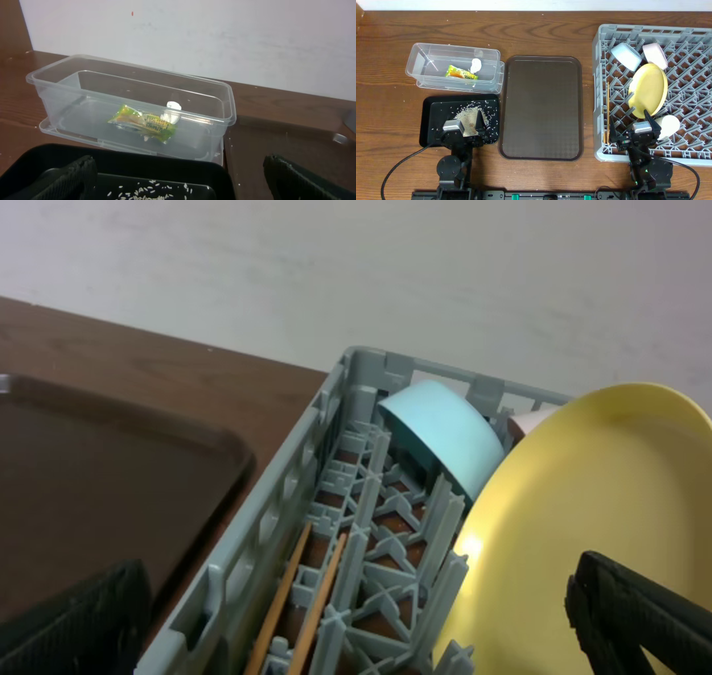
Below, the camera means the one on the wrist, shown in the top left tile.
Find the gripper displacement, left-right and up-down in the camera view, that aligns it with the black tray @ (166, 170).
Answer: left 1.8 cm / down 13.5 cm
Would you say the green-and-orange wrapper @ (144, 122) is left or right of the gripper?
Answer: left
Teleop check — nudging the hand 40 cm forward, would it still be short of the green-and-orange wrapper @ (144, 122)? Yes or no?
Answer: no
